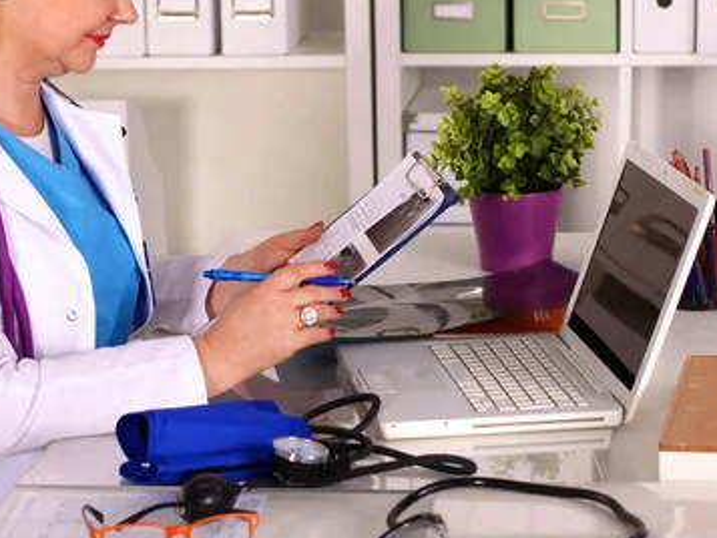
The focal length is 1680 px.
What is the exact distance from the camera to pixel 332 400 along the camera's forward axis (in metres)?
1.73

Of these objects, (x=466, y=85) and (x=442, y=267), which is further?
(x=466, y=85)

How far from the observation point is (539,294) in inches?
81.5

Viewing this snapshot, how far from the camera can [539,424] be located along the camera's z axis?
1.64 meters

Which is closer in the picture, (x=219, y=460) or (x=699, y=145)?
(x=219, y=460)

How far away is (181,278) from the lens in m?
2.14

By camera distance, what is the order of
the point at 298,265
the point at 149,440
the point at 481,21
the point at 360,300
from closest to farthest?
the point at 149,440 < the point at 298,265 < the point at 360,300 < the point at 481,21

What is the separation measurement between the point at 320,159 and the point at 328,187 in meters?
0.06

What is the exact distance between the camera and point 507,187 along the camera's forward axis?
2.23m

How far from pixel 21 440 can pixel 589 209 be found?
1.94 metres

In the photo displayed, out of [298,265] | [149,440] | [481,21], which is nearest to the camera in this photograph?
[149,440]

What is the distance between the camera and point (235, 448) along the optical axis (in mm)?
1477

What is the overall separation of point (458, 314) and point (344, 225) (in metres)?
0.17

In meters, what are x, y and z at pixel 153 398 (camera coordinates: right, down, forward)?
(-0.20, 0.13, 1.63)

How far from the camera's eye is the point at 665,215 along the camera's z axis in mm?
1748

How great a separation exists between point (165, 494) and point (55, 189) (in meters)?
0.57

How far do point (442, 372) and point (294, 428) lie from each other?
0.93 feet

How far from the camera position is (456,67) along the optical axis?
3385mm

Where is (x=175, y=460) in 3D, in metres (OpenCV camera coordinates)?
(-0.16, 0.17, 1.46)

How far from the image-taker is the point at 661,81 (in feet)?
11.1

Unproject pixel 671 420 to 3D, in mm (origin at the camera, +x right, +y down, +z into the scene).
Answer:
(280, 136, 1504)

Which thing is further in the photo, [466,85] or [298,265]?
[466,85]

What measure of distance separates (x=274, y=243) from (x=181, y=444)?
2.10 ft
